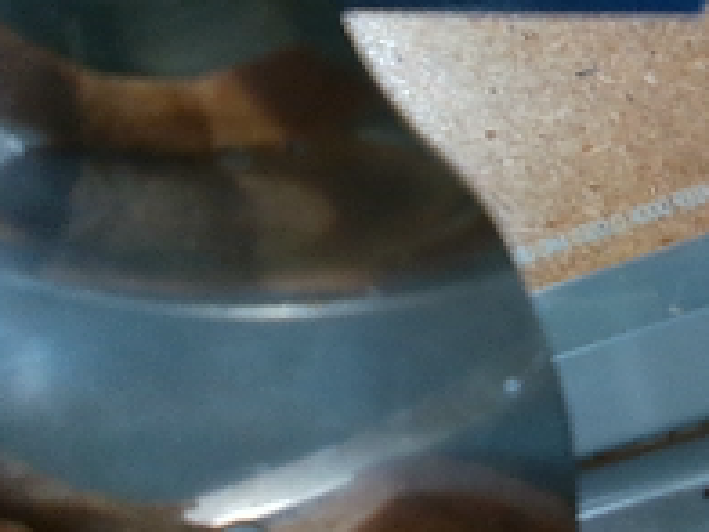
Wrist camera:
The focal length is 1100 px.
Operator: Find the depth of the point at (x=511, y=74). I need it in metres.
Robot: 0.211 m
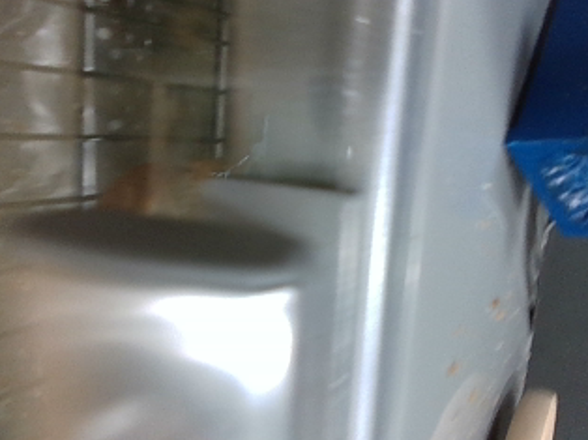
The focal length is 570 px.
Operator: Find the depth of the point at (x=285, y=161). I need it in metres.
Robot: 0.083 m
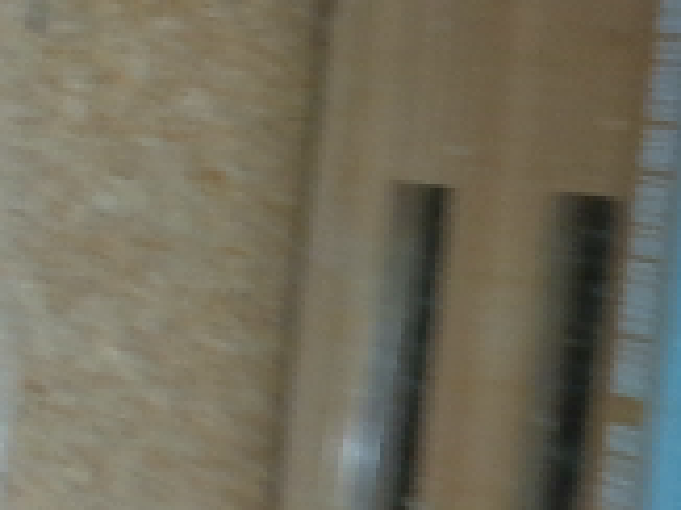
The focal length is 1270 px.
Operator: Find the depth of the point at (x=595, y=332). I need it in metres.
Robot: 0.153 m
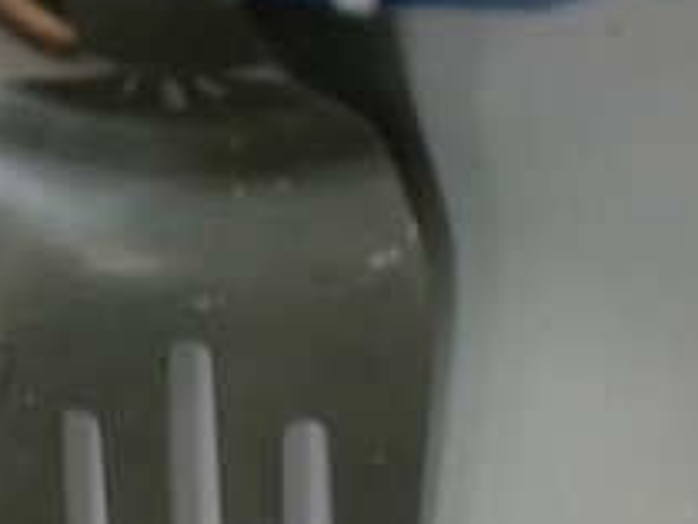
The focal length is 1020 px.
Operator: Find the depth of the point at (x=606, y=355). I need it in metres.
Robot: 0.094 m
